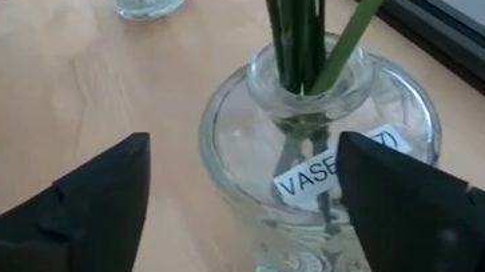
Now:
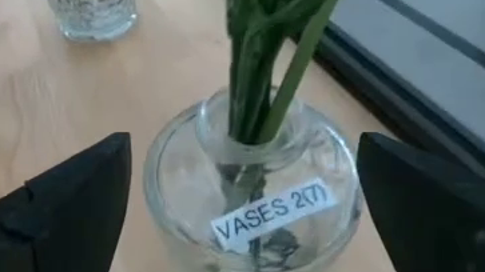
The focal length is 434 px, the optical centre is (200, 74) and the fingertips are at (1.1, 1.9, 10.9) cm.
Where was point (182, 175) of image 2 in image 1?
[238, 133]
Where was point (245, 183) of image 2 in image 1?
[305, 135]
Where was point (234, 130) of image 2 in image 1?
[285, 75]
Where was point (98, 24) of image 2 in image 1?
[151, 1]
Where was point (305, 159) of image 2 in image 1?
[369, 106]
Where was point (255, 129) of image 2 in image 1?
[310, 78]
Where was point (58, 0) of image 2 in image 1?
out of view
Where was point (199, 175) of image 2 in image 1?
[256, 131]
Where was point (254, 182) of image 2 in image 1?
[315, 133]
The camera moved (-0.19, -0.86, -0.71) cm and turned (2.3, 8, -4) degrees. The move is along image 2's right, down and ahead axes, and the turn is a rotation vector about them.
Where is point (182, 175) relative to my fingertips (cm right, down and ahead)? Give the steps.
Same point in image 1: (238, 133)
Lens distortion: small
Without the rotation = (238, 133) rotated by (-2.3, -8, 4) degrees = (173, 151)
Shift in y = 151 - 175 = -24 px
Pixels from centre = 151 - 74 = 77 px
Depth = (focal length * move down - pixels from centre * move ahead) / shift = (434 * (-0.86) - 77 * (-0.71)) / (-24) = (-373.24 - (-54.67)) / (-24) = -318.57 / (-24) = 13.3 cm
Right of the camera = (x - centre x) * depth / focal length = (182 - 200) * 13.3 / 434 = -0.6 cm
Down from the camera = (y - centre y) * depth / focal length = (175 - 74) * 13.3 / 434 = 3.1 cm
From the fingertips = (right, down, depth) - fingertips = (-0.6, 3.1, 13.3) - (1.1, 1.9, 10.9) = (-1.7, 1.2, 2.4) cm
Between the fingers? no
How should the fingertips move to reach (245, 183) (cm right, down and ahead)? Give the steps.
Same point in image 1: (305, 135)
Lens distortion: small
Without the rotation = (305, 135) rotated by (-2.3, -8, 4) degrees = (238, 156)
Shift in y = 156 - 183 = -27 px
Pixels from centre = 156 - 74 = 82 px
Depth = (focal length * move down - pixels from centre * move ahead) / shift = (434 * (-0.86) - 82 * (-0.71)) / (-27) = (-373.24 - (-58.22)) / (-27) = -315.02 / (-27) = 11.7 cm
Right of the camera = (x - centre x) * depth / focal length = (245 - 200) * 11.7 / 434 = 1.2 cm
Down from the camera = (y - centre y) * depth / focal length = (183 - 74) * 11.7 / 434 = 2.9 cm
From the fingertips = (right, down, depth) - fingertips = (1.2, 2.9, 11.7) - (1.1, 1.9, 10.9) = (0.1, 1.0, 0.8) cm
Between the fingers? maybe
